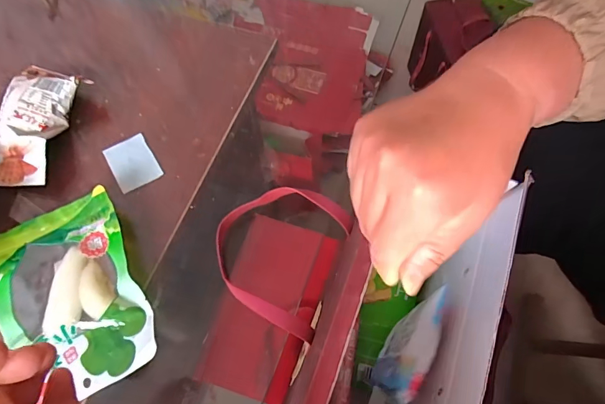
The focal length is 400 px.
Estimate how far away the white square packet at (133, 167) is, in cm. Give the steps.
Opposite edges: (121, 141), (143, 186)
Real size ~ 5.0 cm
Size in the image = sqrt((143 - 121)**2 + (186 - 141)**2) = 50 px
Depth = focal length * real size / size in the image = 400 * 5.0 / 50 = 40.0 cm
